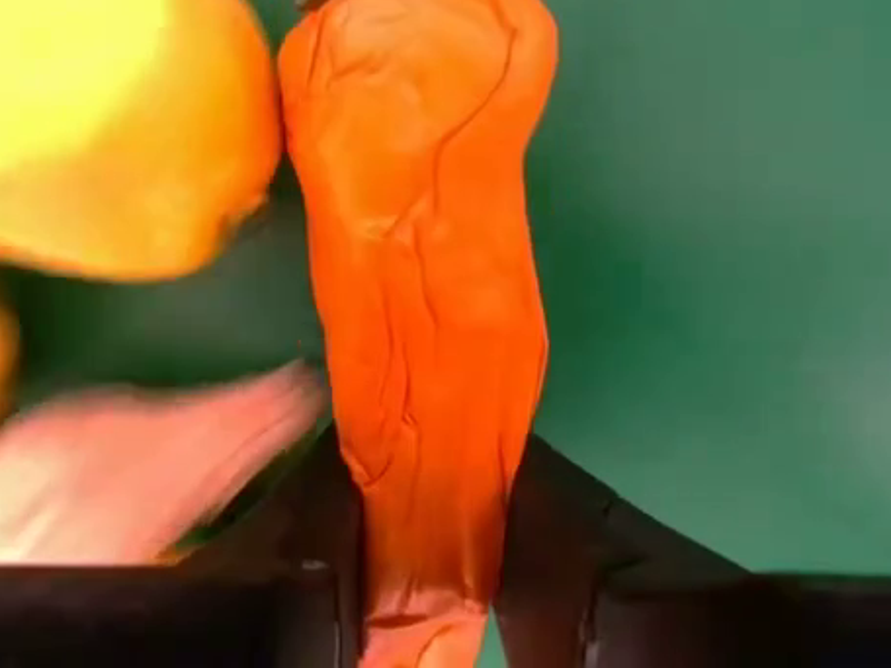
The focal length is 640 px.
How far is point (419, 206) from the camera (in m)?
0.077
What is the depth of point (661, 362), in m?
0.117
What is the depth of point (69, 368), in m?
0.132
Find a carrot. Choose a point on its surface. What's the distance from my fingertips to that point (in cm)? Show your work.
Where the fingertips would meet: pixel (427, 433), depth ≈ 11.0 cm
Carrot: pixel (417, 61), depth ≈ 7.4 cm
Forward = object depth - fingertip depth = 7.4 - 11.0 = -3.6 cm
Right of the fingertips ≈ -0.4 cm
Down from the fingertips ≈ -5.0 cm
Distance = sqrt(forward^2 + right^2 + down^2) = sqrt((-3.6)^2 + (-0.4)^2 + (-5.0)^2) = 6.2 cm
